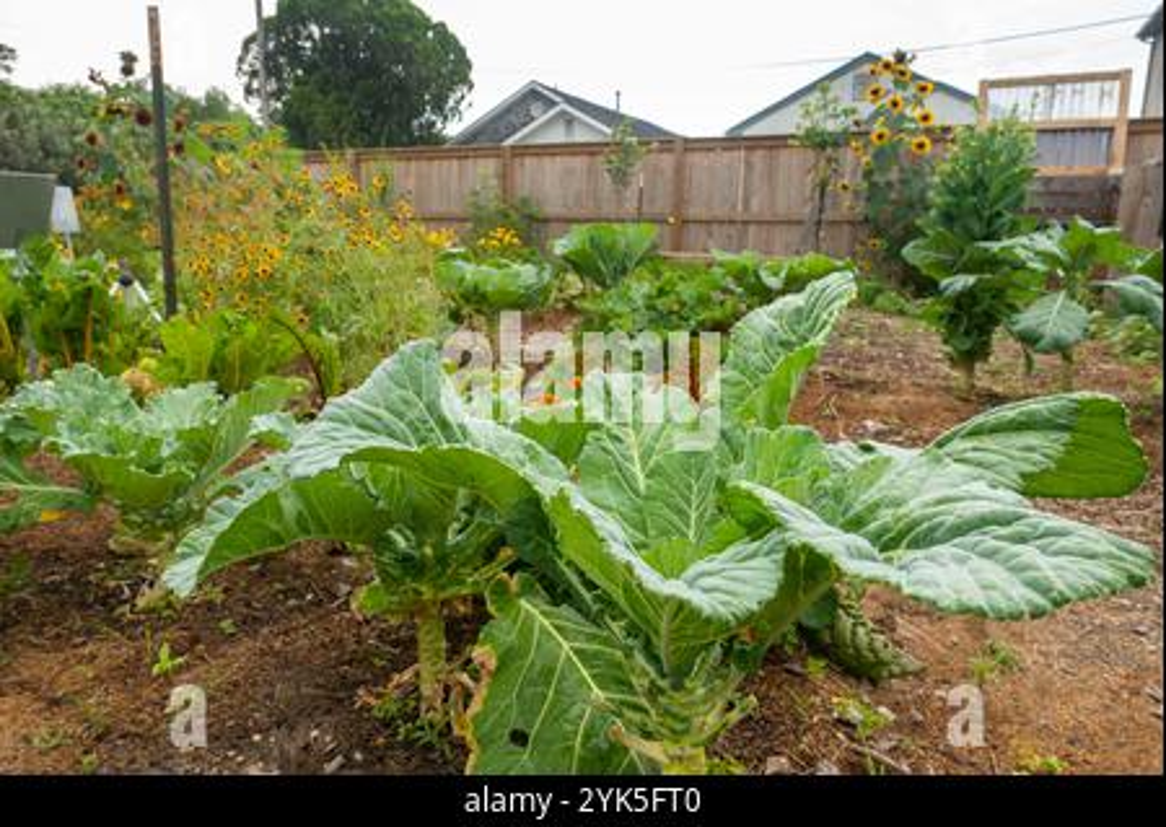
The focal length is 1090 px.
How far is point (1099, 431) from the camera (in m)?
1.057
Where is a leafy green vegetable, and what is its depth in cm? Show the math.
Position in the image: (672, 537)
Endpoints: (167, 576), (1138, 483)
Apparent size = sqrt((1138 - 167)^2 + (576 - 483)^2) = 975 px
Physical size ≈ 94.2 cm
Distance from the camera = focal length * physical size / apparent size = 1090 * 94.2 / 975 = 105.3 cm
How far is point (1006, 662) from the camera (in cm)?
118.7
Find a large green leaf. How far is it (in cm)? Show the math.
Position in the image: (947, 537)
Endpoints: (729, 496), (1149, 574)
Apparent size = sqrt((1149 - 729)^2 + (574 - 496)^2) = 427 px
Physical size ≈ 38.3 cm
Distance from the camera = focal length * physical size / apparent size = 1090 * 38.3 / 427 = 97.8 cm
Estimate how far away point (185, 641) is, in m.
1.204
